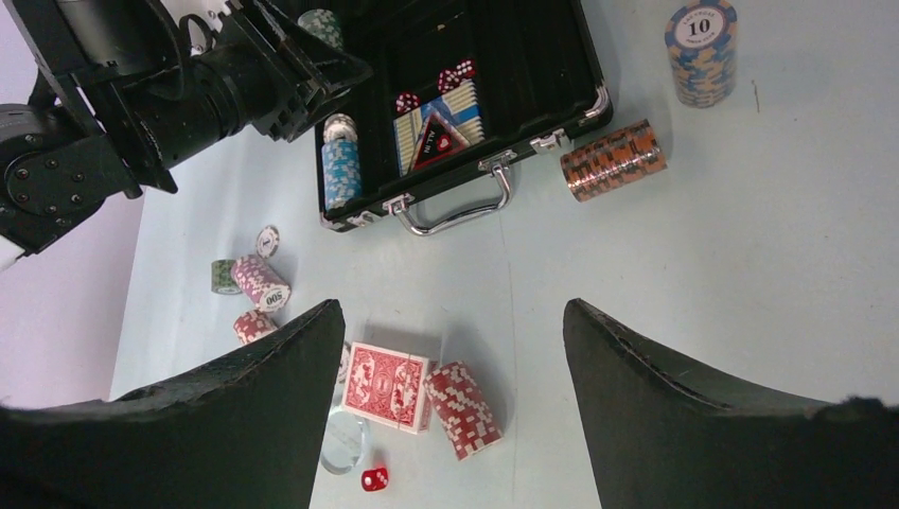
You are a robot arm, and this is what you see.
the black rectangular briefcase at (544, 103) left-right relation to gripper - right
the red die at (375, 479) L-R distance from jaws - 6.8cm left
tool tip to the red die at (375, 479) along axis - 2.0cm
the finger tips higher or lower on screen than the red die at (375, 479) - higher
